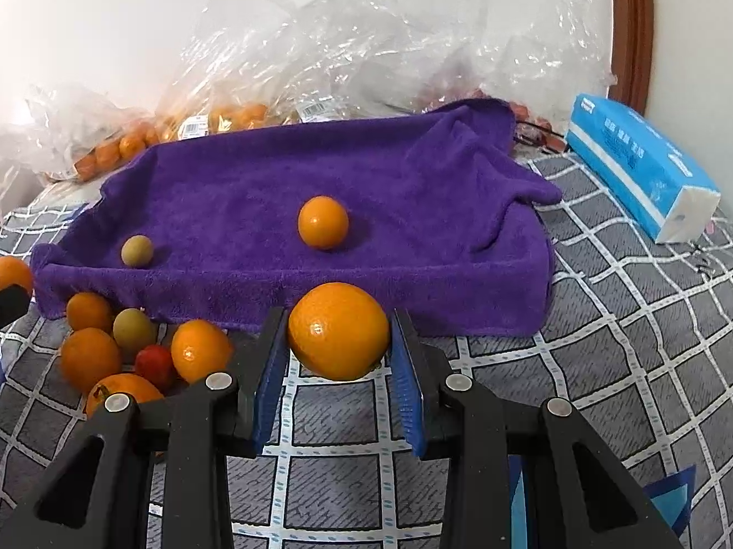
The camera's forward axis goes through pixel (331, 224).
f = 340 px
Tell me the x, y and z of the small orange citrus as seen from the camera, in cm, with x right, y down, z forward.
Answer:
[-0.9, -0.5, 20.7]
